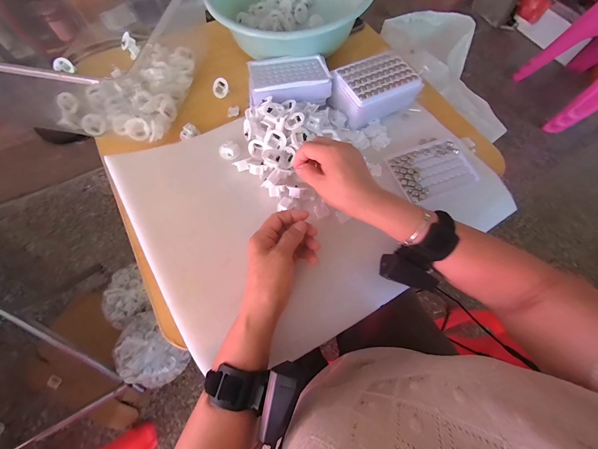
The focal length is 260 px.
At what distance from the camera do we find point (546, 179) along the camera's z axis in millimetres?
1308

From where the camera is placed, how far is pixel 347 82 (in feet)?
1.374

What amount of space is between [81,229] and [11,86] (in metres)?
0.979

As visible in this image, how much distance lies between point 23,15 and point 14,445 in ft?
5.597

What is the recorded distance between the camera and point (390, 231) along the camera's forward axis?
31.1 centimetres

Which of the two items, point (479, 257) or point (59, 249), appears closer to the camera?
point (479, 257)

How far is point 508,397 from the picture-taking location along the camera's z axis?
20.0 centimetres

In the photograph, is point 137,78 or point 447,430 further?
point 137,78

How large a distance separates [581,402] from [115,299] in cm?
105.4

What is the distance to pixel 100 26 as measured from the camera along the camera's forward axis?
1.132m

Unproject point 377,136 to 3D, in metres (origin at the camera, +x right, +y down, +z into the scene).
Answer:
(0.131, -0.146, 0.433)

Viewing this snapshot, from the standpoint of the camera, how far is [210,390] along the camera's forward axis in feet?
0.844

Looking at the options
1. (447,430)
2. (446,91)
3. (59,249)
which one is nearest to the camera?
(447,430)

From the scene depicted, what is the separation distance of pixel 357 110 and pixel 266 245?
26.6 cm

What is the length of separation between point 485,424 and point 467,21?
0.897m

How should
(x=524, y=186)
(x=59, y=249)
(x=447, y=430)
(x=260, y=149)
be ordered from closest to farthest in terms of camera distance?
(x=447, y=430) < (x=260, y=149) < (x=59, y=249) < (x=524, y=186)

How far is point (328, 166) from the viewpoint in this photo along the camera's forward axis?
0.306 metres

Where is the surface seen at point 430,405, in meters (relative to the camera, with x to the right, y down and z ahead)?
(0.111, 0.154, 0.221)

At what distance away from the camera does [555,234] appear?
1.197m

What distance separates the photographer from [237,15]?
53.6 cm

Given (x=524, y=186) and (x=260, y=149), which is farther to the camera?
(x=524, y=186)

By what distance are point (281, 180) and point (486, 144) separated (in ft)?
1.228

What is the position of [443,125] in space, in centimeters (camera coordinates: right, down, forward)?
(25.5, -17.5, 46.0)
